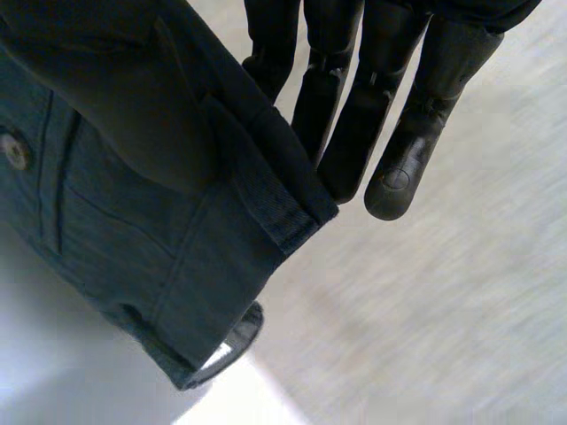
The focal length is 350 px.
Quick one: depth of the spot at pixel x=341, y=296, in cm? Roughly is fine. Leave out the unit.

53

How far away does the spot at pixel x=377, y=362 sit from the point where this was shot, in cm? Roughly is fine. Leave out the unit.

52

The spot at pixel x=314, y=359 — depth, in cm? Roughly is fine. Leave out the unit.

53

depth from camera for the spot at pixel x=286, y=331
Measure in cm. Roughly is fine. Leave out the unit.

54

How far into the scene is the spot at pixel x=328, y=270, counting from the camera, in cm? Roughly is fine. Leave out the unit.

54

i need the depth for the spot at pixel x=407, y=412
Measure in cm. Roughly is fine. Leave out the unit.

50

